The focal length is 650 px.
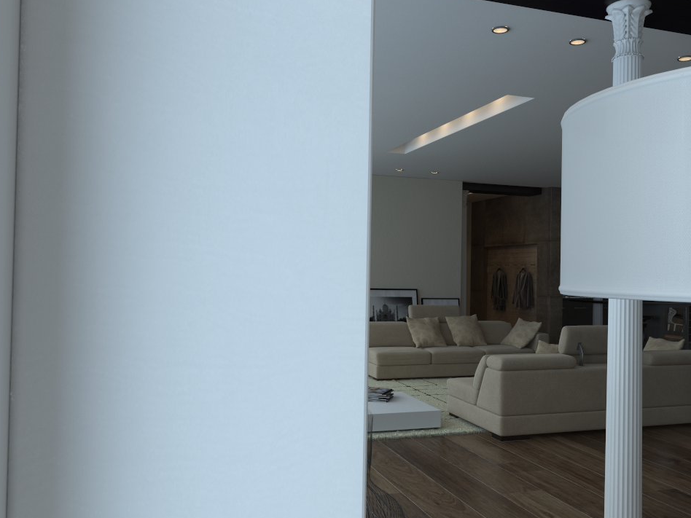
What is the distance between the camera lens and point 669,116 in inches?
40.5

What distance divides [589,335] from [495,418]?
122cm

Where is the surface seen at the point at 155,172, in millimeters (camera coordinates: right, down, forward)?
(-174, -80, 596)

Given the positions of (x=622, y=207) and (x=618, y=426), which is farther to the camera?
(x=618, y=426)

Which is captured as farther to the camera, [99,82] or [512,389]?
[512,389]

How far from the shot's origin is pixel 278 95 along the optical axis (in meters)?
0.63

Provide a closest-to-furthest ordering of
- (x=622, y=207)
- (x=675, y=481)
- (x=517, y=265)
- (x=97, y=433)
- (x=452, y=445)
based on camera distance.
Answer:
(x=97, y=433), (x=622, y=207), (x=675, y=481), (x=452, y=445), (x=517, y=265)

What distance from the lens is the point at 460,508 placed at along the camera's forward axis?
3.83 metres

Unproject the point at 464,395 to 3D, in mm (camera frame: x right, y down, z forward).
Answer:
(1104, 1269, 5971)

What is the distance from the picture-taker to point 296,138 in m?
0.64

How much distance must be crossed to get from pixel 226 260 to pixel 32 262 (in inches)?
6.6

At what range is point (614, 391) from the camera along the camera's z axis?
348cm

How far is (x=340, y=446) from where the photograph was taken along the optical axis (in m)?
0.65

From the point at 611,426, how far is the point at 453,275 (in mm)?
7525

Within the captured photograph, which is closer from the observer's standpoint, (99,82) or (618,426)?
(99,82)

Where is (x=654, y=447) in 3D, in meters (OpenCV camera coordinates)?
(2.54, 1.55, 5.27)

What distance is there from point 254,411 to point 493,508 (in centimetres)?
363

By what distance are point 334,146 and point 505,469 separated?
4442 mm

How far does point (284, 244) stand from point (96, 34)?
25 centimetres

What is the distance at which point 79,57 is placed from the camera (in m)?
0.58

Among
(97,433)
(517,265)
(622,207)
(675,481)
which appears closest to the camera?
(97,433)

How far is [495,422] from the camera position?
5.44 metres

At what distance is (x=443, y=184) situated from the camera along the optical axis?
10.9m
